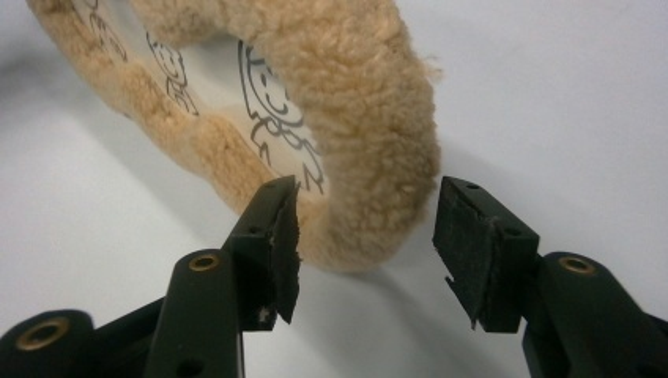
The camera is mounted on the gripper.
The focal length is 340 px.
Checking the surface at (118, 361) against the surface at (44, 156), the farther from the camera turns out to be the surface at (44, 156).
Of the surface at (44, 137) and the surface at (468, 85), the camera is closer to the surface at (468, 85).
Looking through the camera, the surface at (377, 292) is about 15.4 centimeters away.
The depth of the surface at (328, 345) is 14.6 centimeters.
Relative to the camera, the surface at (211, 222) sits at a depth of 18.7 centimeters.
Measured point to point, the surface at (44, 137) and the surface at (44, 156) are 2.0 centimeters apart.
